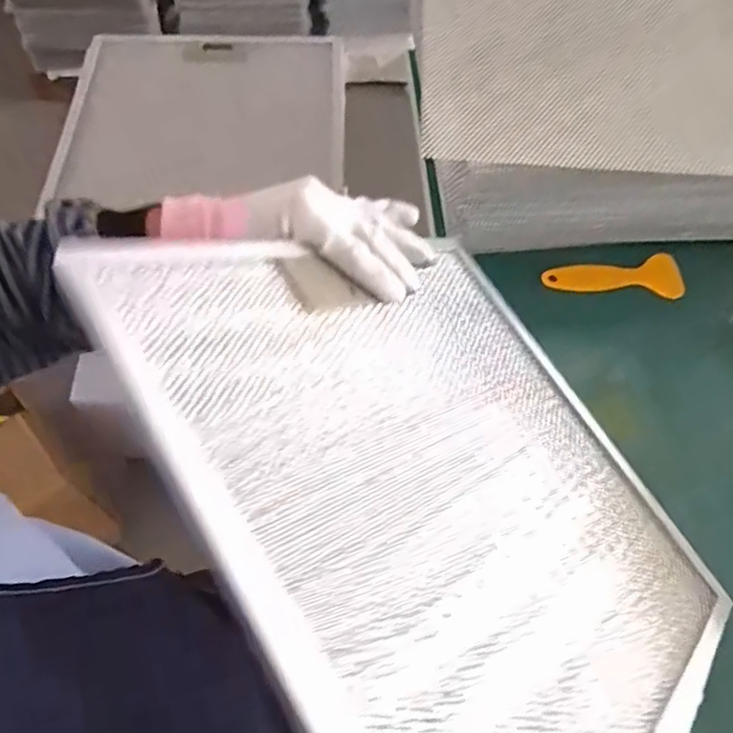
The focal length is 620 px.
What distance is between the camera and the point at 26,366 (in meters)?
0.444

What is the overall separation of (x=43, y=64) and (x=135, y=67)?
0.960 m

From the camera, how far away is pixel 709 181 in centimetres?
49.5

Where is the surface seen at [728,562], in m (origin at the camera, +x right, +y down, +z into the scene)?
(0.408, 0.220, 0.694)

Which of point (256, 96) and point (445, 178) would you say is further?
point (256, 96)

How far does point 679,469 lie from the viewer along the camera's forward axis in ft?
2.365

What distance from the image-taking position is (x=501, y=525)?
502mm

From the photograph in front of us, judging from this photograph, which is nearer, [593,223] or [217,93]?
[593,223]

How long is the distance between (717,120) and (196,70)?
638 millimetres

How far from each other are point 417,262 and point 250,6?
153.2 cm

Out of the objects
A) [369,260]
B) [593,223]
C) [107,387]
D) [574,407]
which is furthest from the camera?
[107,387]

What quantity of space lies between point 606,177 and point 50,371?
0.842 meters

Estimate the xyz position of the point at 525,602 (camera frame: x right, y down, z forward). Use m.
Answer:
(0.124, 0.184, 0.480)

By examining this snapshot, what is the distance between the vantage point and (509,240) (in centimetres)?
56.8

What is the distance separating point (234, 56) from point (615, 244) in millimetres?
549

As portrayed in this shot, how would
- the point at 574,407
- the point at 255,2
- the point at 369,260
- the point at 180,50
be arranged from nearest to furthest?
the point at 369,260 → the point at 574,407 → the point at 180,50 → the point at 255,2

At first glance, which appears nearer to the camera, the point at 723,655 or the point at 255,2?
the point at 723,655

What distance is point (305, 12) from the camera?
1723 millimetres

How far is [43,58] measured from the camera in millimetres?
1558

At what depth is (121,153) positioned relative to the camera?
959 mm

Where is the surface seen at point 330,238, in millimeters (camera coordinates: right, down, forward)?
(-22, -78, 376)

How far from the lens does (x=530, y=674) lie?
0.458m

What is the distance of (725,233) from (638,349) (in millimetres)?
170
